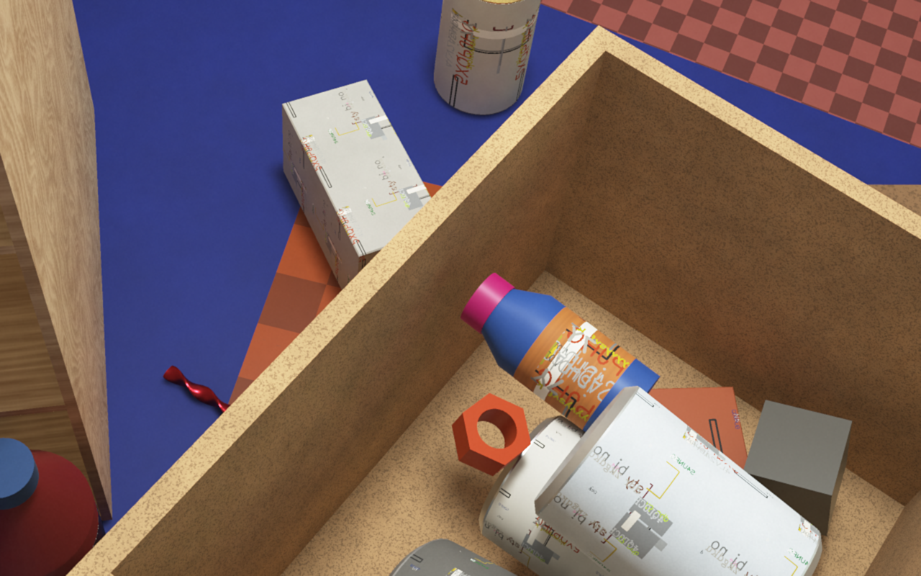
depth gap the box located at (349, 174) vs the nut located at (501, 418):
18.6 cm
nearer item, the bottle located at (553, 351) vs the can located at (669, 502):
The can
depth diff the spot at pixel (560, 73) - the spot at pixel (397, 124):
-25.3 cm
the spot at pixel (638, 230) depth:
81.3 cm
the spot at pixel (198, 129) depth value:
94.5 cm
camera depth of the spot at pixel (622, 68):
72.5 cm
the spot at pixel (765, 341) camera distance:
81.1 cm
